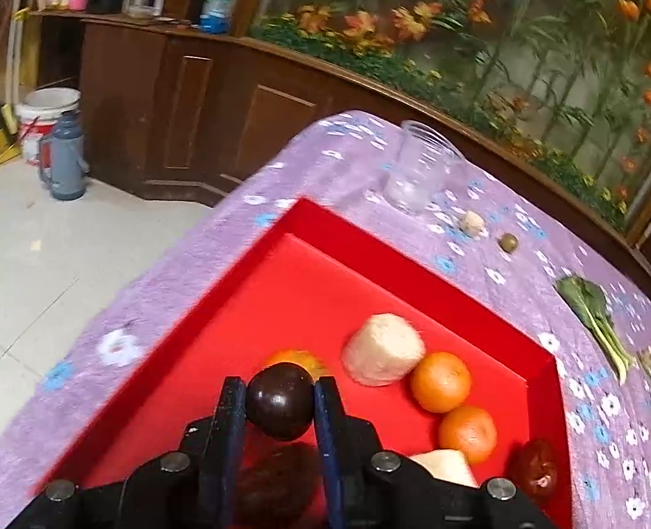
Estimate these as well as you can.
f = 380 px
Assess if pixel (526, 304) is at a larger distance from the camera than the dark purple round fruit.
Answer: Yes
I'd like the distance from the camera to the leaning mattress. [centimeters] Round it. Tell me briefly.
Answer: I can't find the leaning mattress in this picture.
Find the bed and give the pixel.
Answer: This image doesn't seem to have a bed in it.
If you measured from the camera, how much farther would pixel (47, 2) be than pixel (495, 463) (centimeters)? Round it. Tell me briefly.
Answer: Roughly 82 cm farther from the camera.
